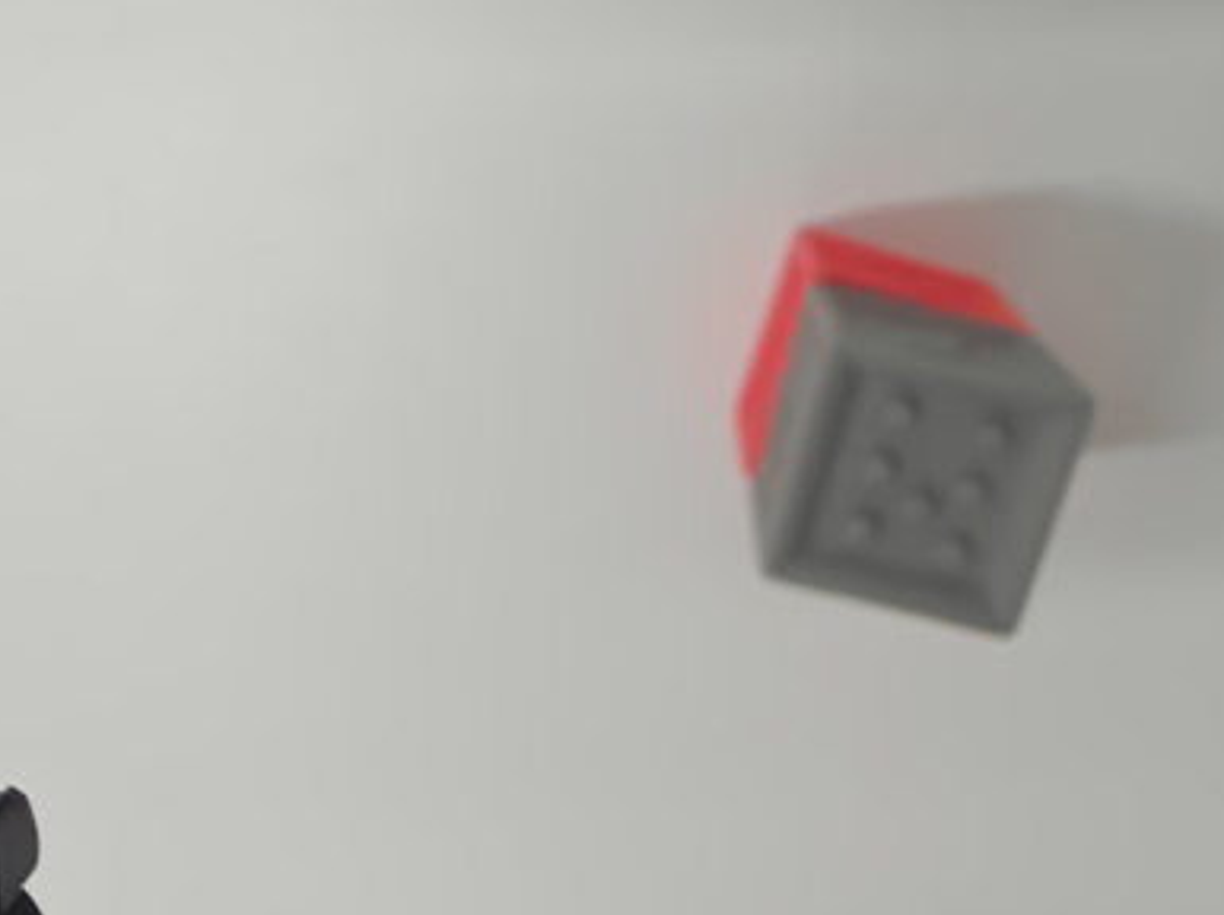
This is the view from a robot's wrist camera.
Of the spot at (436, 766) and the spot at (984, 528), the spot at (984, 528) is higher.
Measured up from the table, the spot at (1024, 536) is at 4 inches.
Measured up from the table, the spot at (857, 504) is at 4 inches.
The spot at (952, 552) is 4 inches above the table.
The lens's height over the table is 16 inches.
